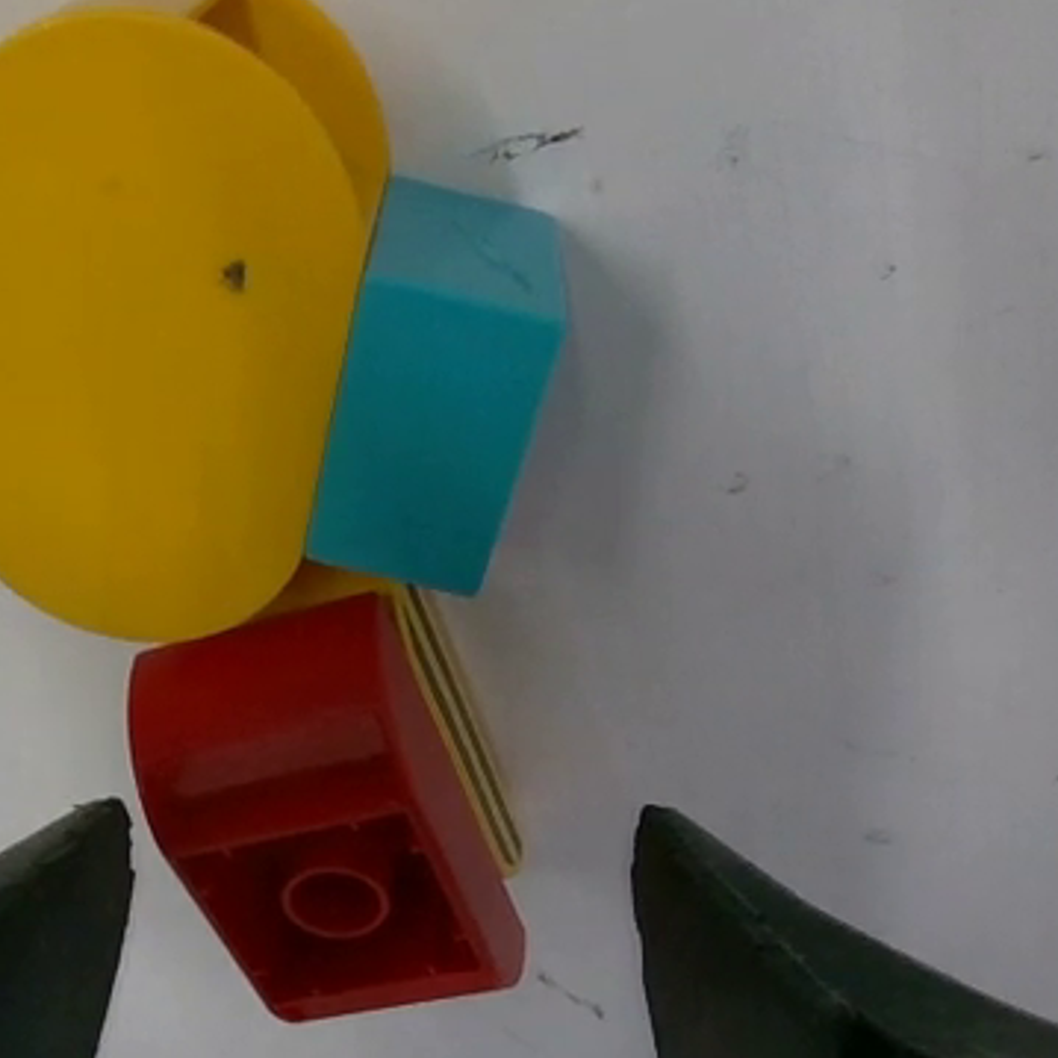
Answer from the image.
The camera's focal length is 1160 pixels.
the on-screen vertical direction for getting the red brick at pixel (x=322, y=838) to the cyan brick at pixel (x=440, y=381) is up
Centring the red brick at pixel (x=322, y=838) horizontally in the photo means moving it to the right.
